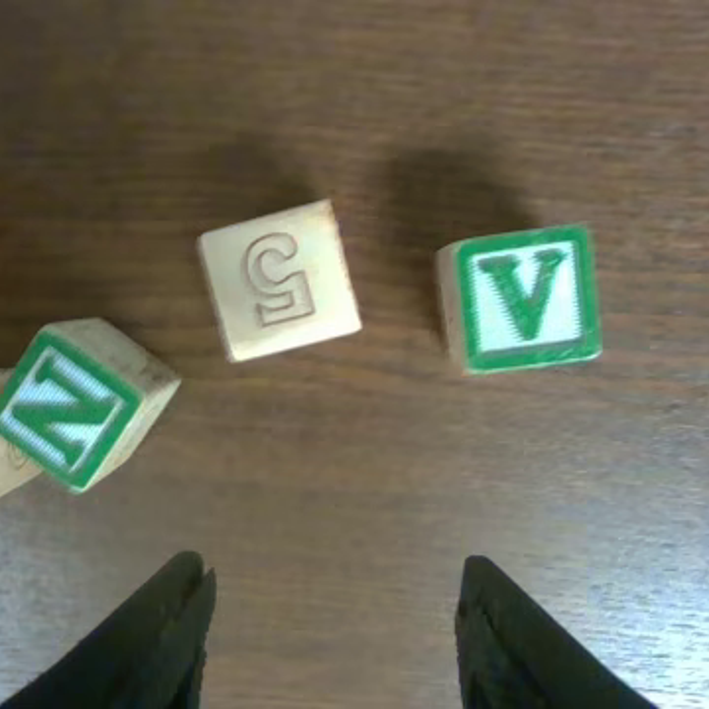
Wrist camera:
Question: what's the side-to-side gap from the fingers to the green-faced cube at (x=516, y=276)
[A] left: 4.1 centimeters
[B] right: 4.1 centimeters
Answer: [B]

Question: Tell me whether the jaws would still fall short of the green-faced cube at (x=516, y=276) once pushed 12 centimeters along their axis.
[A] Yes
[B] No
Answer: [B]

